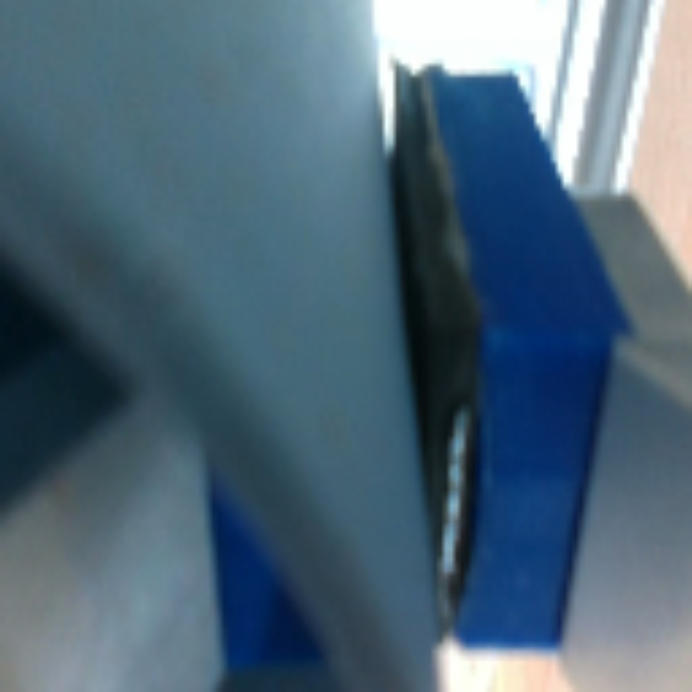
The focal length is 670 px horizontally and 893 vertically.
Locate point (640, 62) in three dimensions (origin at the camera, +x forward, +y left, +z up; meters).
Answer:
(0.741, -0.323, 0.232)

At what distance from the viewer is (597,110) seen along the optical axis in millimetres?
756

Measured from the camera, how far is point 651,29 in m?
0.73

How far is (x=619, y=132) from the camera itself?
762 mm

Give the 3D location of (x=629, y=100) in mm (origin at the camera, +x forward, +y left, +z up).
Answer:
(754, -316, 205)

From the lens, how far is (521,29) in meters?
0.71

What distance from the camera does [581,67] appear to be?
0.73 meters

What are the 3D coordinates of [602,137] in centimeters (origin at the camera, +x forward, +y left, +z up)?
(76.5, -29.1, 17.6)

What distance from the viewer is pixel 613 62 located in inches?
29.08

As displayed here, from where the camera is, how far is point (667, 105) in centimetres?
84.9

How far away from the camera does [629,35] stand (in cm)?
72.8

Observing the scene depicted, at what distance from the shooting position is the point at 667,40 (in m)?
0.82
